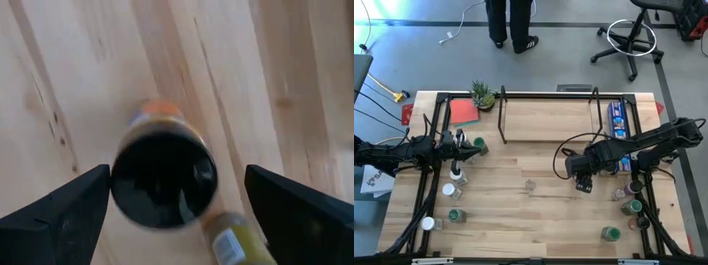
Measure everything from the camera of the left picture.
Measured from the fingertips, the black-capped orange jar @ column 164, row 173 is 1 cm away.
